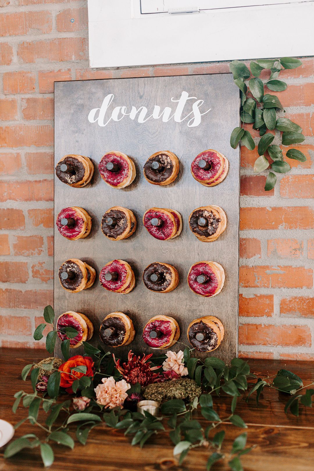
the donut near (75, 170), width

~3.0 in

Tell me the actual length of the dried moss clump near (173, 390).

~4.8 in

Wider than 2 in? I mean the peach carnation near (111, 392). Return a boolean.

true

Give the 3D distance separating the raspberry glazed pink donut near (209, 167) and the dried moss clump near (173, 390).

~19.8 in

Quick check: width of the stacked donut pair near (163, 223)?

~3.0 in

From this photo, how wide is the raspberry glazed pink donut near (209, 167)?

~3.5 in

